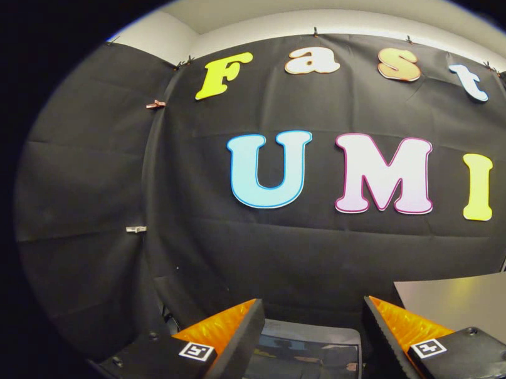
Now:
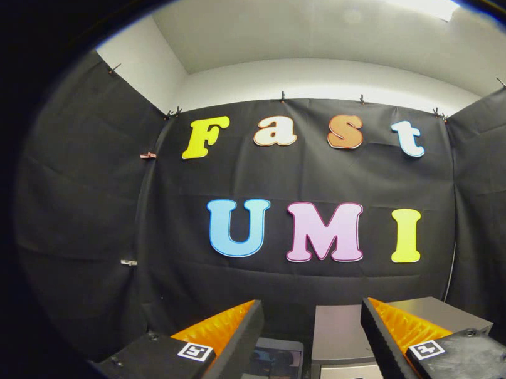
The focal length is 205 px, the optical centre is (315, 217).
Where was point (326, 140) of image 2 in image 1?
[377, 70]
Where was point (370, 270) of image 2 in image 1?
[439, 227]
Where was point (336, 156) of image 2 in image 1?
[391, 87]
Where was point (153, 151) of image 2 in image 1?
[161, 99]
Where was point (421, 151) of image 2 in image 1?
[484, 96]
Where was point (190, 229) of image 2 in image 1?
[206, 178]
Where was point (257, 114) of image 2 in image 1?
[286, 47]
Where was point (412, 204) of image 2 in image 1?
[482, 150]
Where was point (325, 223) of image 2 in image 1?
[387, 162]
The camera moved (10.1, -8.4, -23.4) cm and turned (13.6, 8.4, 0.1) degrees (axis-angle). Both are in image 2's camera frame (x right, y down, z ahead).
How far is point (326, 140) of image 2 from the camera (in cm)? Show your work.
Same point in image 1: (377, 70)
Lens distortion: too large to triangulate
Depth ≈ 107.6 cm
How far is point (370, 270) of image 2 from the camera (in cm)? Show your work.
Same point in image 1: (439, 227)
Lens distortion: too large to triangulate
Depth ≈ 93.3 cm
